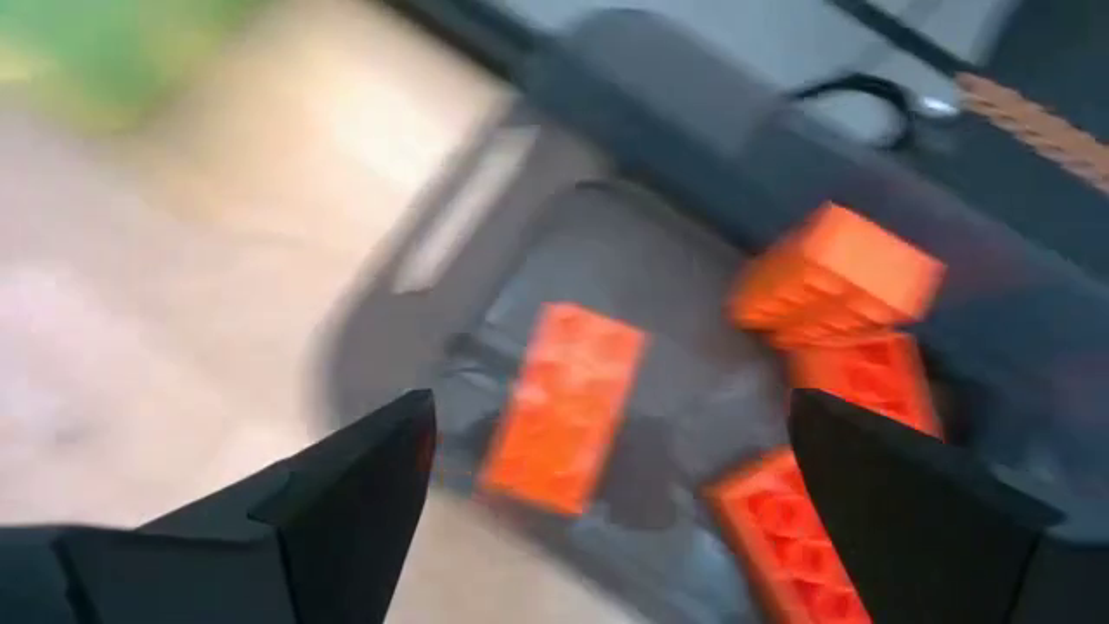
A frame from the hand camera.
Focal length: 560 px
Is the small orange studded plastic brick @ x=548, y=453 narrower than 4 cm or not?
Yes.
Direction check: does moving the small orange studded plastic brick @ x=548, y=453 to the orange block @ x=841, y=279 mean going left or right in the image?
Right.
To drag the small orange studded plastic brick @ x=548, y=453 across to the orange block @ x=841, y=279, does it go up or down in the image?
Up.
